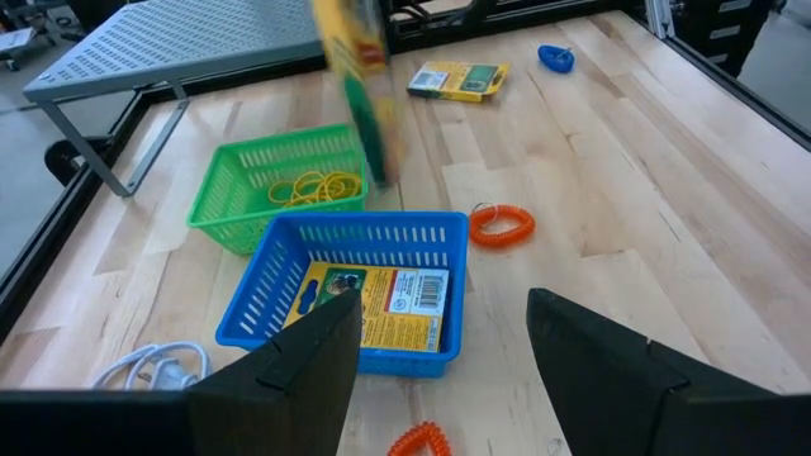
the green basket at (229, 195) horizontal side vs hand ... left
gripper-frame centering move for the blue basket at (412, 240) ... 0.8 centimeters left and 5.7 centimeters down
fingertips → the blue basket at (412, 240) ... 20.4 centimeters
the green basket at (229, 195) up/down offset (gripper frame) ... 4.7 centimeters down
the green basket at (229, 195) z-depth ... 39.6 centimeters
